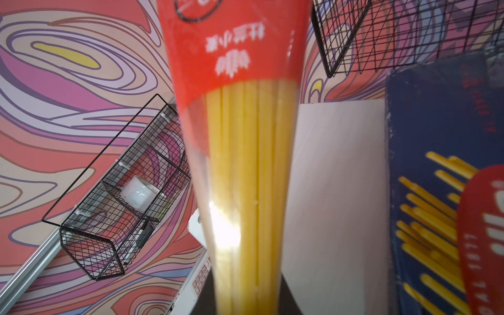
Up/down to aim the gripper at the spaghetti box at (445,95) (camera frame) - up
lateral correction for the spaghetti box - right
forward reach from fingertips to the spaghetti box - 0.04 m
